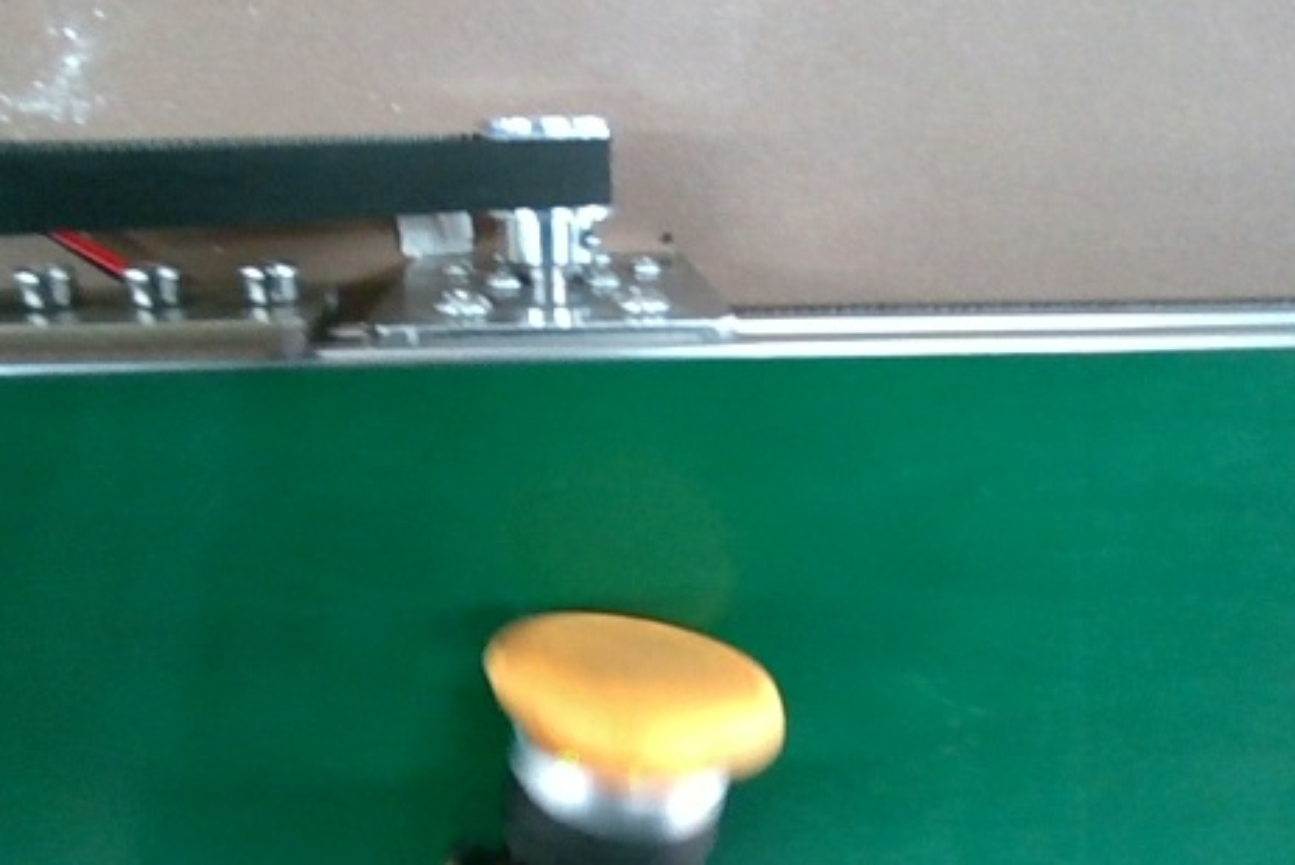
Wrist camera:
Prompt: How much does the yellow-capped button measure along its longest side?
(A) 1.0cm (B) 2.0cm (C) 4.2cm (D) 8.8cm
Response: C

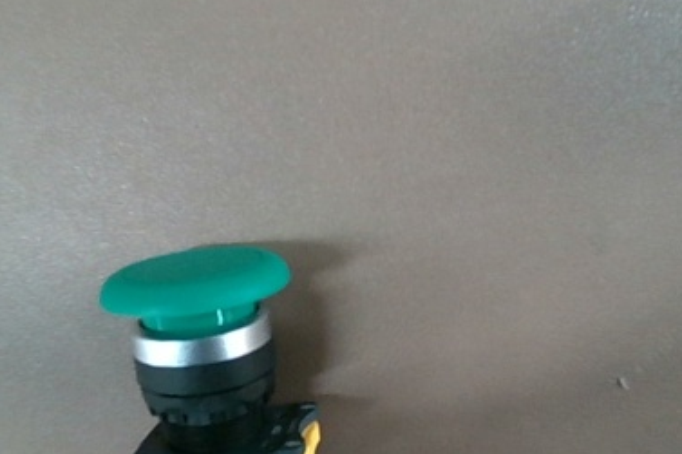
Prompt: How much does the green-capped button measure along its longest side?
(A) 6.1cm (B) 3.8cm
Response: B

